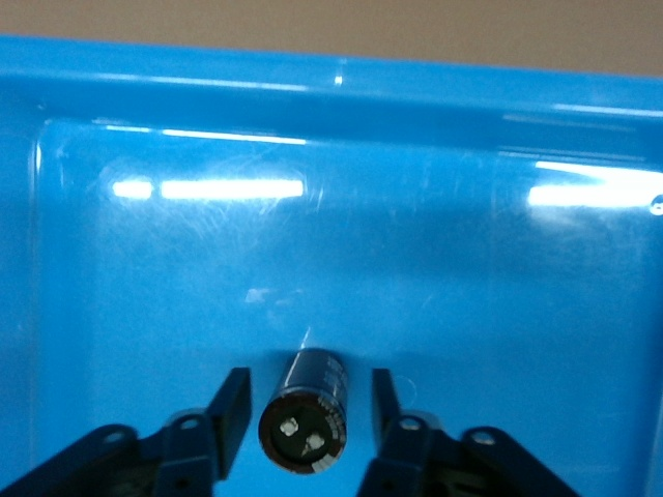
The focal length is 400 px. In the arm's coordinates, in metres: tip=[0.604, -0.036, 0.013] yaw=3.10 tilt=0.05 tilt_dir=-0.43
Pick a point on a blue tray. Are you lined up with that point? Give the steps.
Blue tray: at (214, 211)
Going straight down, the gripper lands at: (309, 404)
Offset right in the picture: about -0.041 m
Offset up in the picture: about 0.080 m
Picture right, in the arm's axes = (cos(yaw), sin(yaw)) = (cos(3.10), sin(3.10)) = (-0.999, 0.042)
Picture up, in the arm's axes = (-sin(yaw), cos(yaw)) = (-0.042, -0.999)
Move = offset right * picture right + offset up * picture up = -0.041 * (-0.999, 0.042) + 0.080 * (-0.042, -0.999) = (0.038, -0.082) m
Target = tip + move = (0.604, -0.036) + (0.038, -0.082) = (0.642, -0.118) m
Length of the move = sqrt(0.038^2 + (-0.082)^2) = 0.090 m
Lined up (within 0.02 m)? 0.090 >= 0.02, so no
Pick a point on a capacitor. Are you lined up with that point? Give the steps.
Capacitor: at (303, 432)
Going straight down, the gripper lands at: (309, 404)
Offset right in the picture: about 0.002 m
Offset up in the picture: about 0.006 m, ignoring height (the point only appears below the landing spot because of the viewpoint)
Picture right, in the arm's axes = (cos(yaw), sin(yaw)) = (cos(3.10), sin(3.10)) = (-0.999, 0.042)
Picture up, in the arm's axes = (-sin(yaw), cos(yaw)) = (-0.042, -0.999)
Move = offset right * picture right + offset up * picture up = 0.002 * (-0.999, 0.042) + 0.006 * (-0.042, -0.999) = (-0.002, -0.006) m
Target = tip + move = (0.604, -0.036) + (-0.002, -0.006) = (0.602, -0.042) m
Length of the move = sqrt((-0.002)^2 + (-0.006)^2) = 0.006 m
Lined up (within 0.02 m)? 0.006 < 0.02, so yes
